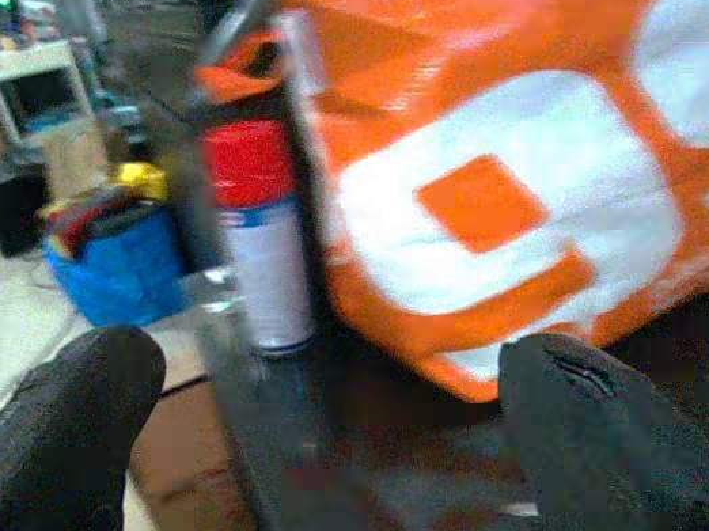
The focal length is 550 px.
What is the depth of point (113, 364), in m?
0.08
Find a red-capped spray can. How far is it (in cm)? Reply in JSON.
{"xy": [246, 152], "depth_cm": 38.6}
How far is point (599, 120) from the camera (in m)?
0.30
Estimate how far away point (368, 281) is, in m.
0.38
